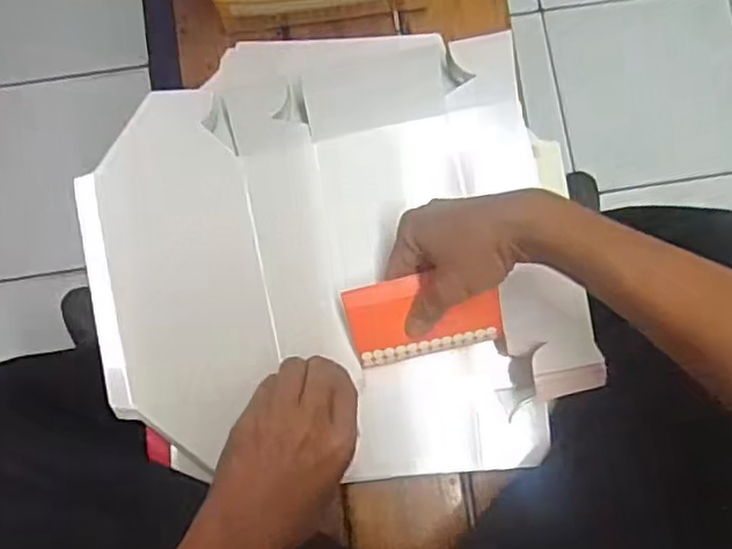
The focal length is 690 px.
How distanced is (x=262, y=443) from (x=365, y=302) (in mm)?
128

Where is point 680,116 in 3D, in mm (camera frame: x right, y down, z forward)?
(509, -256, 1123)

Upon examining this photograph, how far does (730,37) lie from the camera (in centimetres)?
105.7

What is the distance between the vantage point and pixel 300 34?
0.60 m

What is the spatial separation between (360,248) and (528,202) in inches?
6.52

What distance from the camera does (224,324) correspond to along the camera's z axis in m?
0.51

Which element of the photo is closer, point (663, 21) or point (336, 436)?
point (336, 436)

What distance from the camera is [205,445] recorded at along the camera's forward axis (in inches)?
19.68

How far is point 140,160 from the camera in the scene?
51.2 cm

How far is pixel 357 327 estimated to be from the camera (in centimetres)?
50.8

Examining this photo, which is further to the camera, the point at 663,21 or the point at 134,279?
the point at 663,21

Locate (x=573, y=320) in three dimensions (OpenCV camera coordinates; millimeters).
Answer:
(148, 32, 493)

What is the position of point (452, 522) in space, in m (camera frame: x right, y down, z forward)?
(0.067, 0.193, 0.540)

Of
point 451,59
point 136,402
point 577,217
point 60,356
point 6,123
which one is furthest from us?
point 6,123

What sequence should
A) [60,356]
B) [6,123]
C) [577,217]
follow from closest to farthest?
1. [577,217]
2. [60,356]
3. [6,123]

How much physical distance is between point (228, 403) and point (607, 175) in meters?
0.93

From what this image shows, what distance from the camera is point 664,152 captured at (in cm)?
115.4

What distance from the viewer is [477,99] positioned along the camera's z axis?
544mm

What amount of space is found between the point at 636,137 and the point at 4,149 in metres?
1.02

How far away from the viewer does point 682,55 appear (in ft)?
3.59

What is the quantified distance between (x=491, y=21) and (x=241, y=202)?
0.27m

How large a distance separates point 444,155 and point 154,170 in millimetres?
221

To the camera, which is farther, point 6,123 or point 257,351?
point 6,123
